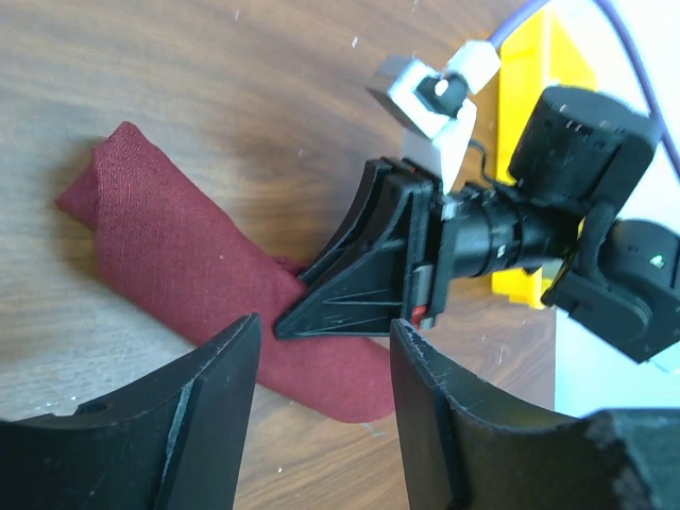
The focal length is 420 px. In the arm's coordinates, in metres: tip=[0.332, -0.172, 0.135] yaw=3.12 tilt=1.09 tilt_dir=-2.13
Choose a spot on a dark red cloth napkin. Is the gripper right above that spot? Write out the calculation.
Dark red cloth napkin: at (173, 254)
Going straight down, the gripper lands at: (193, 307)
Offset right in the picture ≈ -0.014 m
Offset up in the picture ≈ 0.029 m
Picture right, in the arm's axes = (cos(yaw), sin(yaw)) = (cos(3.12), sin(3.12)) = (-1.000, 0.022)
Picture up, in the arm's axes = (-sin(yaw), cos(yaw)) = (-0.022, -1.000)
Move = offset right × picture right + offset up × picture up = -0.014 × (-1.000, 0.022) + 0.029 × (-0.022, -1.000) = (0.013, -0.029) m
Target = tip + move = (0.332, -0.172) + (0.013, -0.029) = (0.345, -0.201) m
Distance to move = √(0.013² + (-0.029)²) = 0.032 m
Lined up (within 0.02 m)? 0.032 ≥ 0.02, so no
